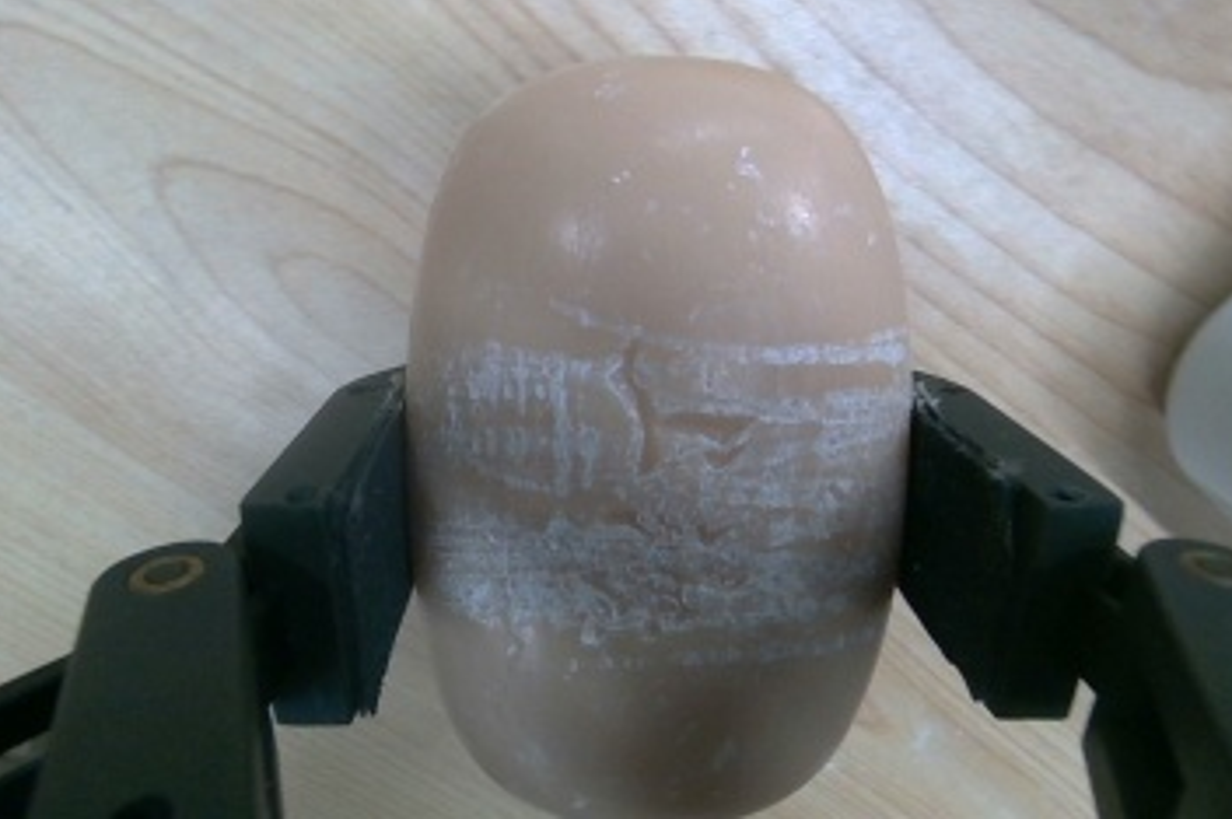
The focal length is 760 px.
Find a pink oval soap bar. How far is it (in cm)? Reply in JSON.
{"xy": [659, 386], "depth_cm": 6.6}
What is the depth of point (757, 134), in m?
0.07
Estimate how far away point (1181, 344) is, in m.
0.14
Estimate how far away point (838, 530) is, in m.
0.07
